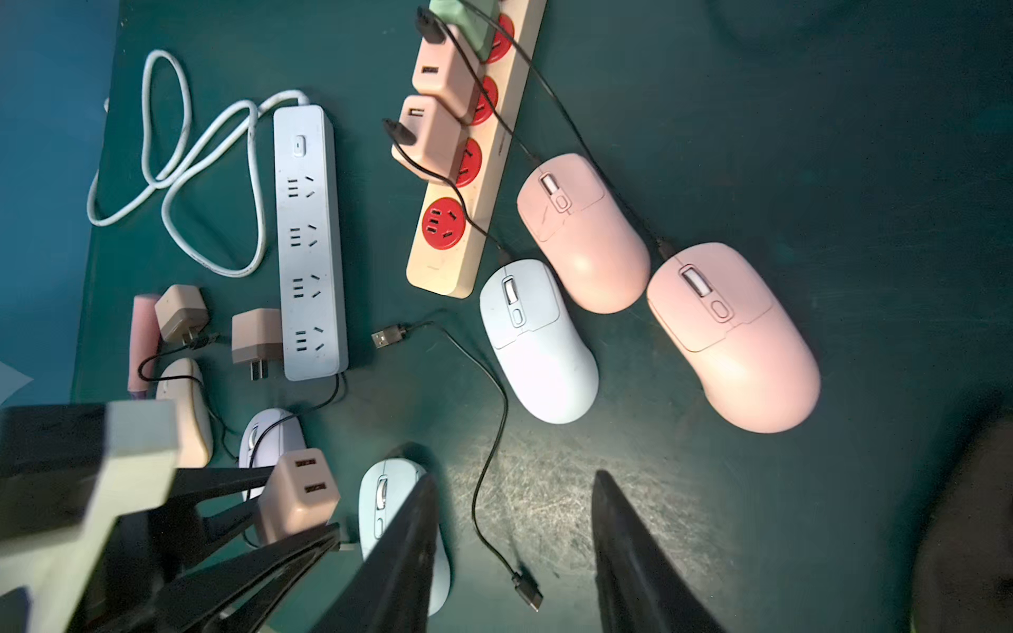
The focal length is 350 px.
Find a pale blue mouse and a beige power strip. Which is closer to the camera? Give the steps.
Pale blue mouse: pixel (541, 346), depth ≈ 23.2 cm
Beige power strip: pixel (477, 164), depth ≈ 26.7 cm
Depths: 23.2 < 26.7
Closer to the camera: pale blue mouse
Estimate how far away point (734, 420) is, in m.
0.207
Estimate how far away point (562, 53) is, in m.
0.280
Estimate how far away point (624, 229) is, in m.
0.228
